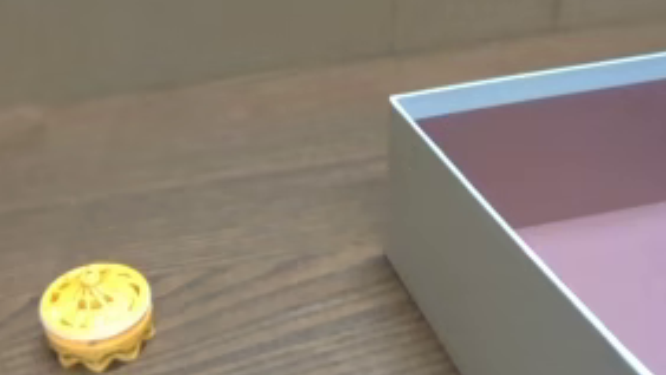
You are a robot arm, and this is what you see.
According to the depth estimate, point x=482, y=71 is 60.8 centimeters from the camera.
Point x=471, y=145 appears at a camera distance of 38.7 centimeters.
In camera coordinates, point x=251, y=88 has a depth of 59.1 centimeters.
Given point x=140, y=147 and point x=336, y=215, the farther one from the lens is point x=140, y=147.
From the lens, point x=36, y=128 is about 53.8 centimeters away.
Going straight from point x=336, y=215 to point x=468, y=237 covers 14.6 centimeters.
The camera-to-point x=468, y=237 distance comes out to 30.2 centimeters.
